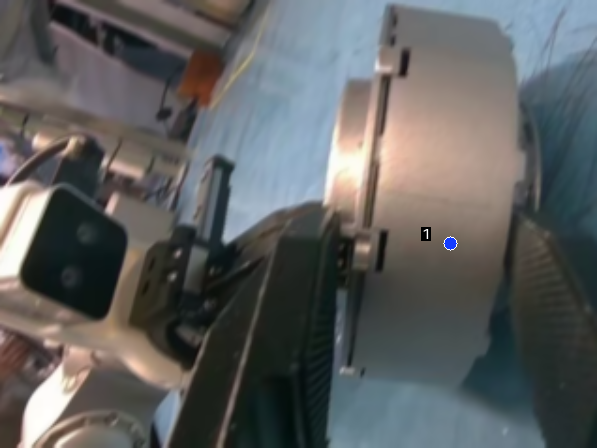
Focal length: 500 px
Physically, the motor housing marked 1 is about 3.3 in in length.
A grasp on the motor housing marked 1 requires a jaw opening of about 1.5 in.
